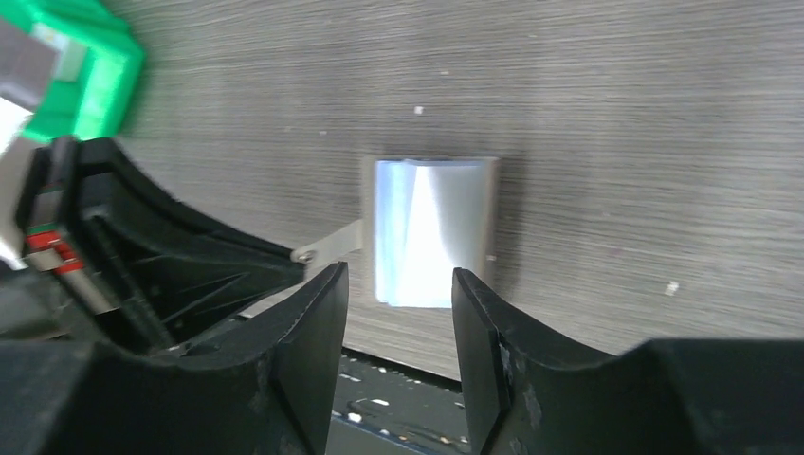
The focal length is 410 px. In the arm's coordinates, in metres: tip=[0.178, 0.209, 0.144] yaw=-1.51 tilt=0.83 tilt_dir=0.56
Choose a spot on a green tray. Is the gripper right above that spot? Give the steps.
Green tray: at (96, 73)
Where the gripper would land: (492, 225)
Gap right in the image ≈ -0.343 m
Gap up in the image ≈ 0.114 m
Image right, in the arm's axes = (cos(yaw), sin(yaw)) = (cos(-1.51), sin(-1.51)) = (0.061, -0.998)
Image up, in the arm's axes = (-sin(yaw), cos(yaw)) = (0.998, 0.061)
Move = gap right × image right + gap up × image up = -0.343 × (0.061, -0.998) + 0.114 × (0.998, 0.061) = (0.093, 0.349) m
Goal = tip + move = (0.178, 0.209) + (0.093, 0.349) = (0.271, 0.558) m
Length of the move = √(0.093² + 0.349²) = 0.361 m
Lined up (within 0.02 m)? 0.361 ≥ 0.02, so no
